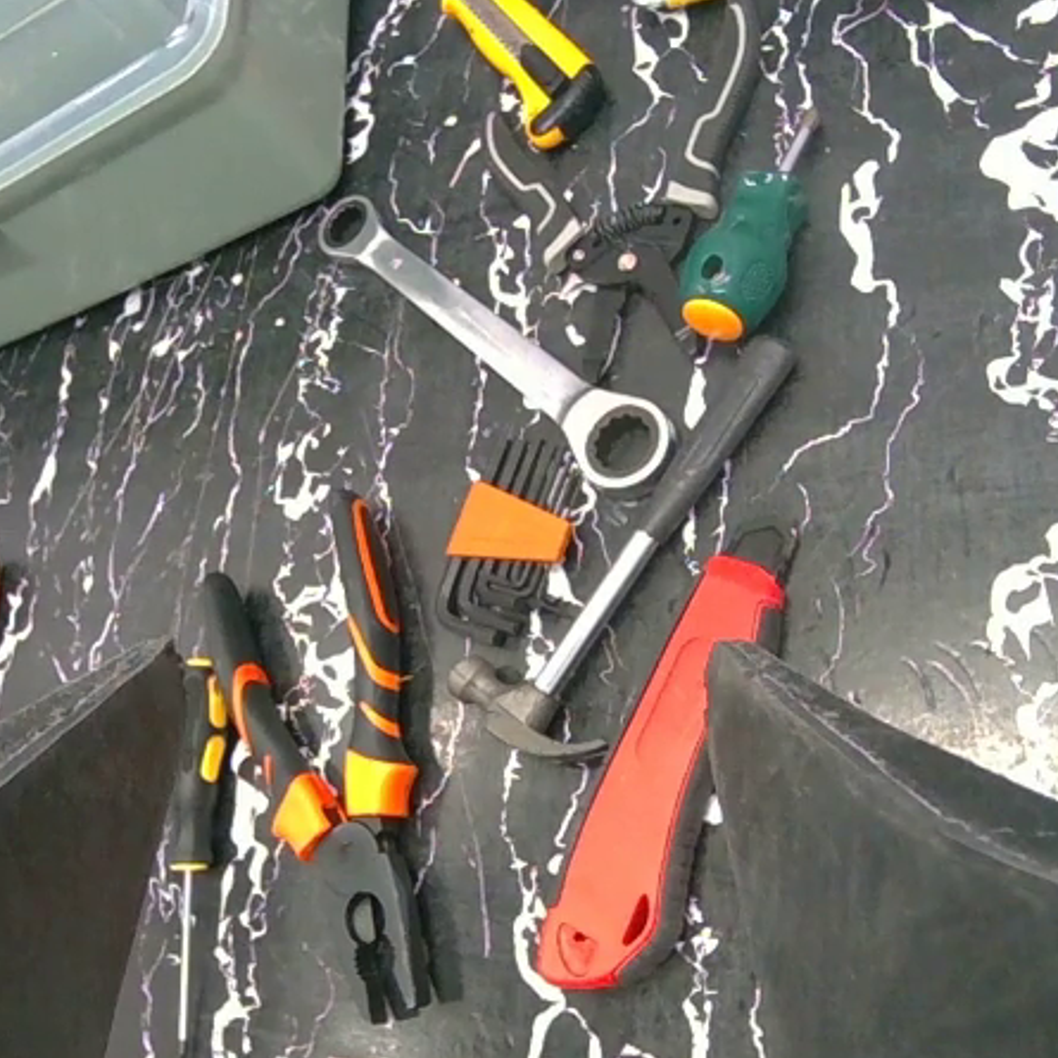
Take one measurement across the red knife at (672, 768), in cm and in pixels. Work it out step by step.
True size ≈ 13.9 cm
Edge pixels: (585, 989), (754, 563)
Size in the image = √((754 − 585)² + (989 − 563)²) = 458 px
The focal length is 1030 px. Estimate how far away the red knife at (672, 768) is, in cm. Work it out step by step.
Depth = focal length × true size ÷ size in the image = 1030 × 13.9 ÷ 458 = 31.3 cm
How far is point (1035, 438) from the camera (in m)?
0.308
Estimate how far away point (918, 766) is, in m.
0.096
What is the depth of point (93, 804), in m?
0.111
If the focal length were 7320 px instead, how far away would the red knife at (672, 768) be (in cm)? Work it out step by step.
Depth = focal length × true size ÷ size in the image = 7320 × 13.9 ÷ 458 = 222.2 cm
